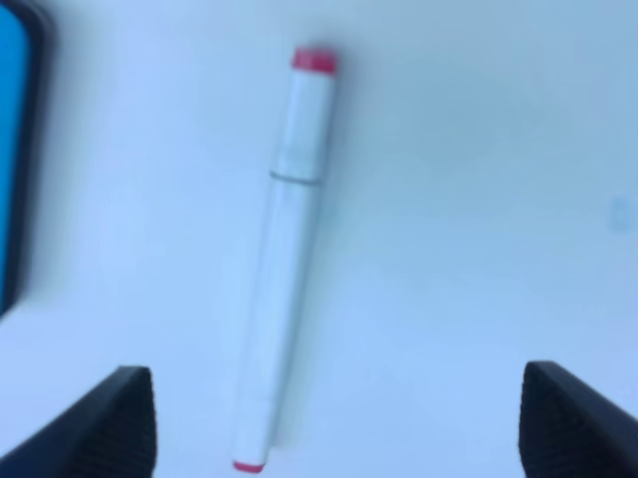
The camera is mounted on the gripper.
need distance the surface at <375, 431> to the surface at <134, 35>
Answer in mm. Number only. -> 181
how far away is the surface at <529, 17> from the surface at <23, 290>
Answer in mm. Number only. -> 205
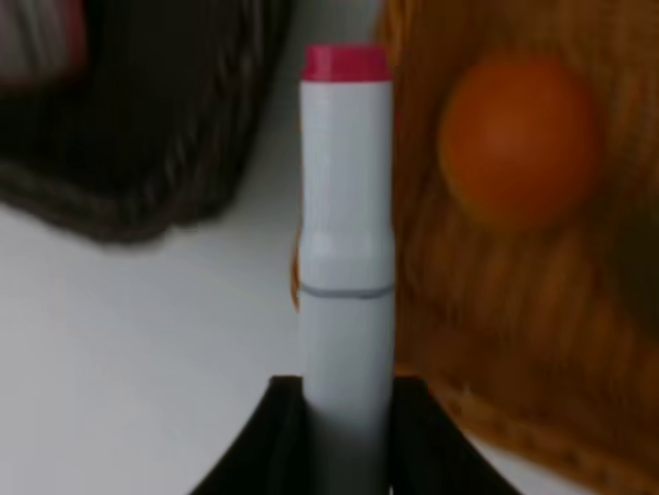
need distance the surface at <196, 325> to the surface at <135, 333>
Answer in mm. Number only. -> 31
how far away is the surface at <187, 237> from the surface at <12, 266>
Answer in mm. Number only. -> 92
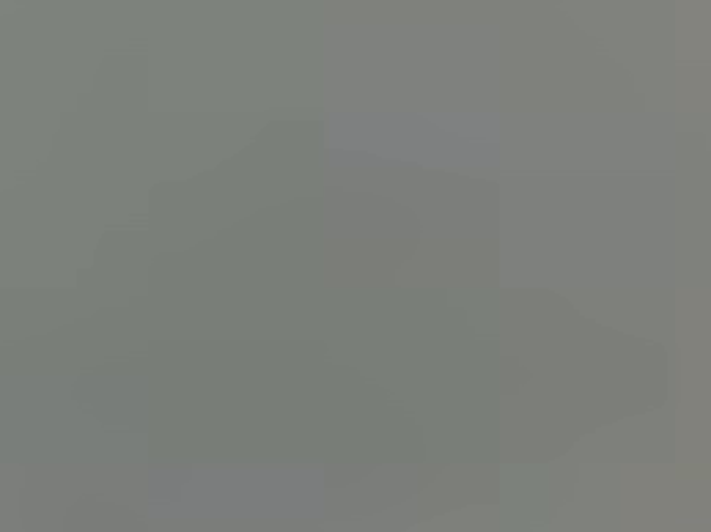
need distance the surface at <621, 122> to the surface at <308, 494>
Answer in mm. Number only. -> 115
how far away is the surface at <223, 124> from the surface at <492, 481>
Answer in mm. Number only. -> 103
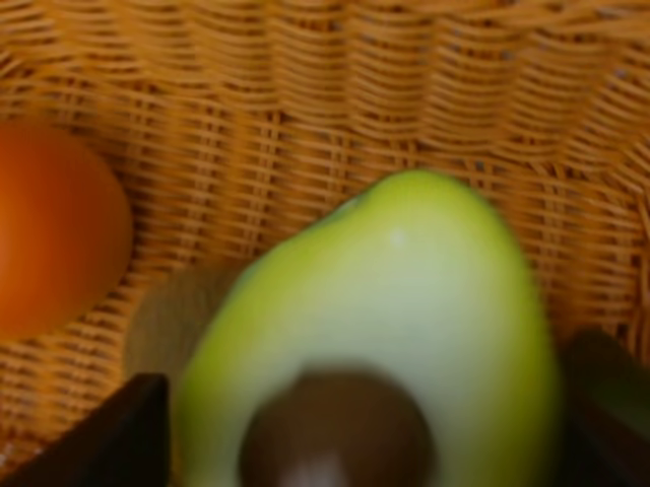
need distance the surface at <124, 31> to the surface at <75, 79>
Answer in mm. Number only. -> 37
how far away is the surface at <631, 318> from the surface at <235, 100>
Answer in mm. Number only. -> 175
